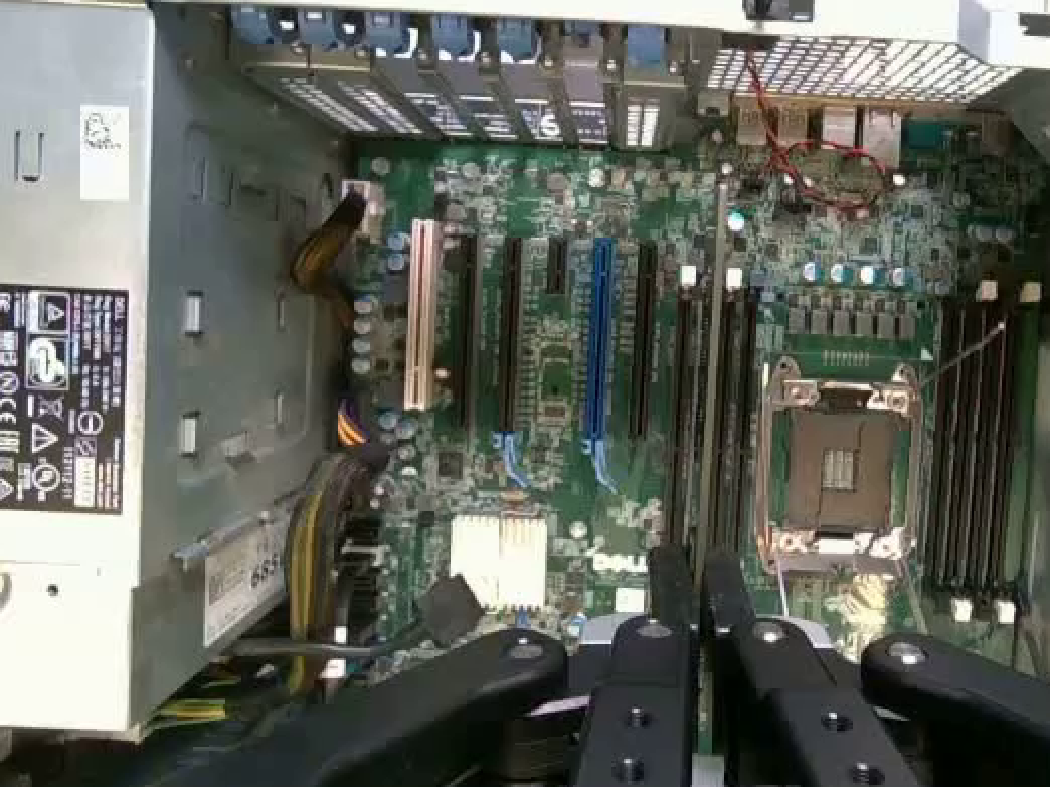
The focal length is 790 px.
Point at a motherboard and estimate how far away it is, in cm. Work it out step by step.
Location: (616, 355)
Edges: (347, 380), (1033, 385)
Span in pixels = √((1033 - 347)² + (385 - 380)²) = 686 px
Real span ≈ 32.1 cm
Distance = focal length · real span / span in pixels = 790 · 32.1 / 686 = 37.0 cm
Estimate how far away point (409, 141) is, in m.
0.362
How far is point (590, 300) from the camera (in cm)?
36.7
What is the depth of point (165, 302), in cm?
23.0
